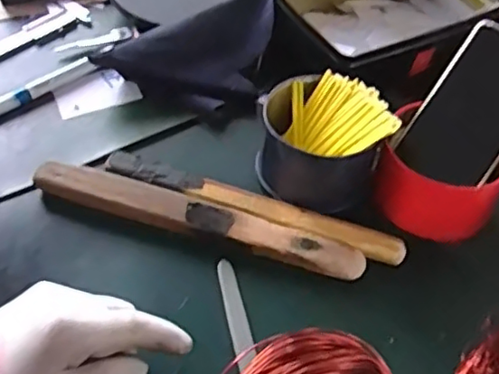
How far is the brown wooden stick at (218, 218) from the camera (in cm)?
49.6
